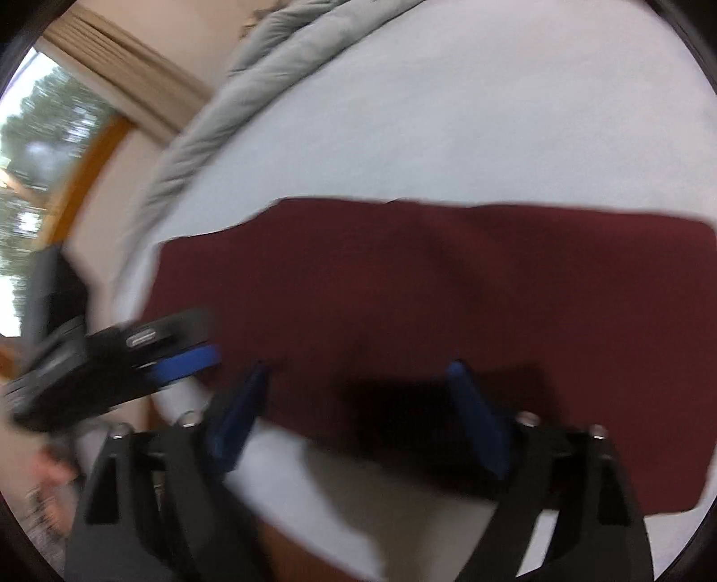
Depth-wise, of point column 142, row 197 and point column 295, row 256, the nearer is point column 295, row 256.
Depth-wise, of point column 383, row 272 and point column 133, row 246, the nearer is point column 383, row 272.
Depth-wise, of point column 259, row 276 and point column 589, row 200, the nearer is point column 589, row 200.
